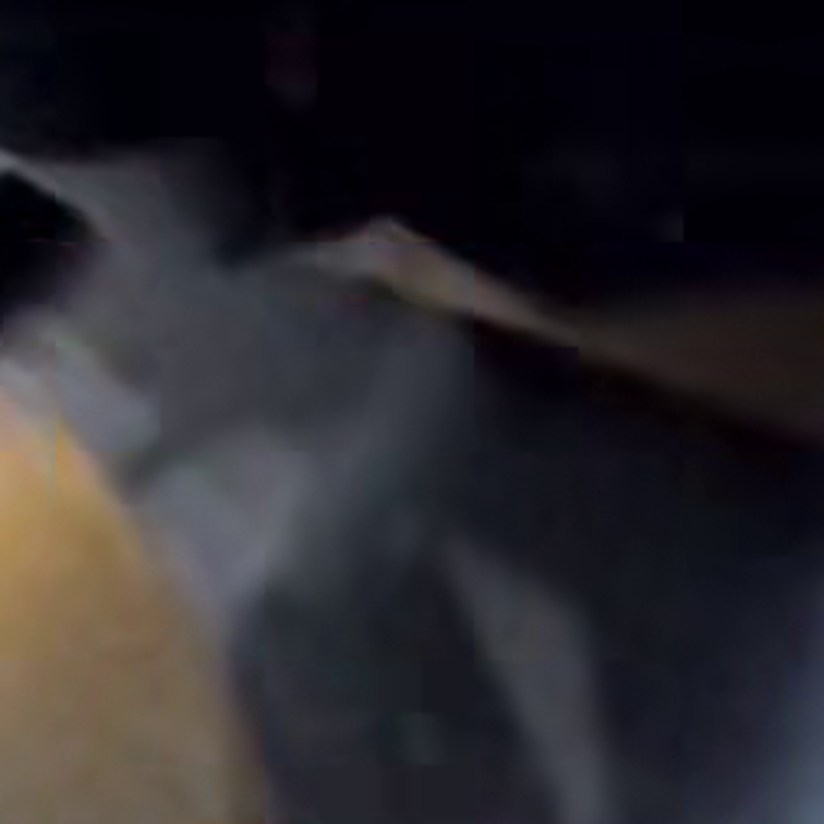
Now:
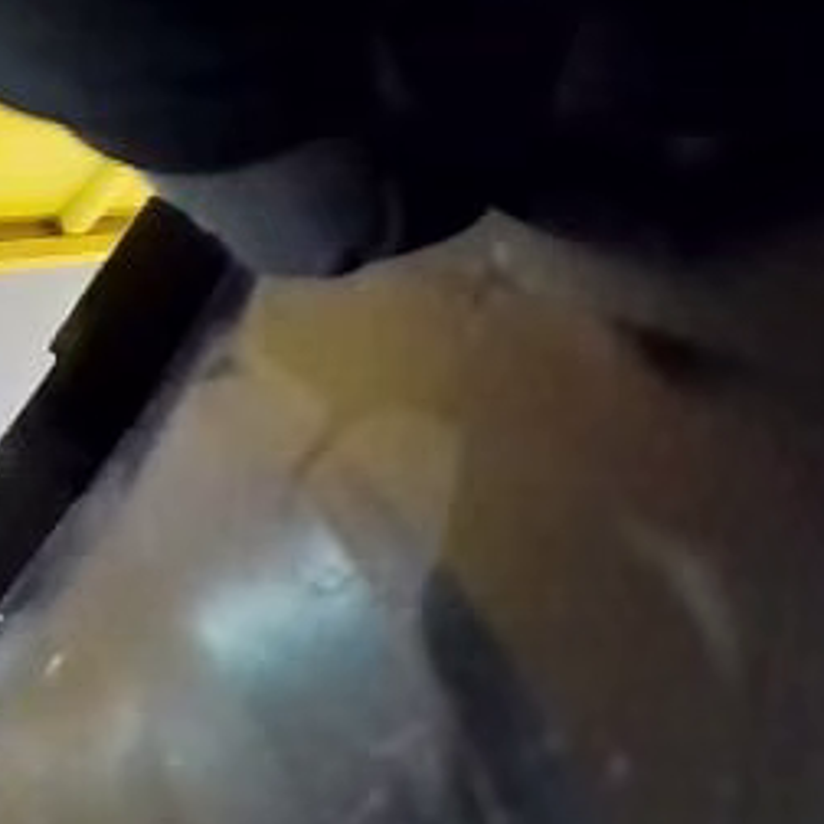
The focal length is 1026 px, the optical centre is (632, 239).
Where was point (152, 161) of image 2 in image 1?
on the gripper
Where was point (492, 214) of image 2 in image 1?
on the gripper
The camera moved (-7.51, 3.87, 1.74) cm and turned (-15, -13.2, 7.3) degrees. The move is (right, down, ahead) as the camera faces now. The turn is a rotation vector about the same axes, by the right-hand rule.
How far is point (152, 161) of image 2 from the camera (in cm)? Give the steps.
In image 1: it moves with the camera, so can't triangulate
Depth by eye ≈ 8.8 cm
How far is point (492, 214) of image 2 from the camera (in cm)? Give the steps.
In image 1: it moves with the camera, so can't triangulate
Depth by eye ≈ 10.4 cm
